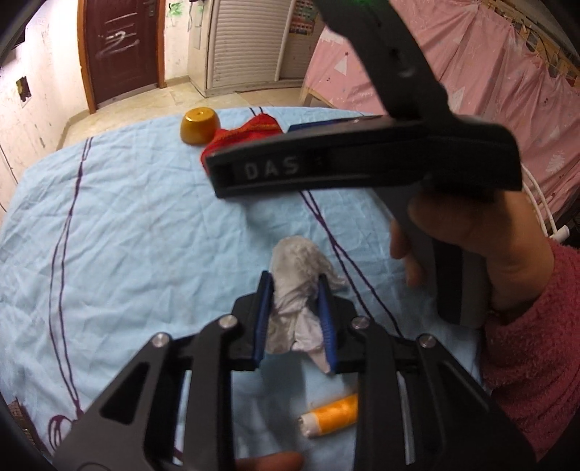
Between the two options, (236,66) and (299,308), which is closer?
(299,308)

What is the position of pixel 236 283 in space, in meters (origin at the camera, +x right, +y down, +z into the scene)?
(-0.032, 0.031, 0.123)

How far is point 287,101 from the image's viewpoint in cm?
186.3

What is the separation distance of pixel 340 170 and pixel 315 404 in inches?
4.46

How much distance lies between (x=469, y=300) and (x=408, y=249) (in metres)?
0.052

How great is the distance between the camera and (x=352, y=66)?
1.209 metres

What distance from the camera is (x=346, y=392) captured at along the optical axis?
9.6 centimetres

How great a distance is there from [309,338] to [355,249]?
7.8 centimetres

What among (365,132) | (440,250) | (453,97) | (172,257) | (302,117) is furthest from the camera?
(453,97)

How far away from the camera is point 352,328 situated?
7.5cm

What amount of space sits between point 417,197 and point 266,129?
0.495ft

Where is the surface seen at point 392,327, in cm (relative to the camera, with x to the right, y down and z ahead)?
(6.4, 6.4, 12.4)

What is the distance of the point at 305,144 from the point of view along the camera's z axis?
69 mm

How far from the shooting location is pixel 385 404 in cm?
4.1

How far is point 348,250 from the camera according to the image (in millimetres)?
153

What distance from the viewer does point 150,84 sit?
1.628m

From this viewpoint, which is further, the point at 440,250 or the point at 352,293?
the point at 352,293

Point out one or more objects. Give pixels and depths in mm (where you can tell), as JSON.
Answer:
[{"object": "pink curtain", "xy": [489, 73]}, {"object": "crumpled white tissue", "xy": [294, 279], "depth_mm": 105}, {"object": "hat", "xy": [249, 133], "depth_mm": 175}, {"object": "light blue cloth", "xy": [126, 224], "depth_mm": 124}, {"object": "orange thread spool", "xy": [332, 415]}]
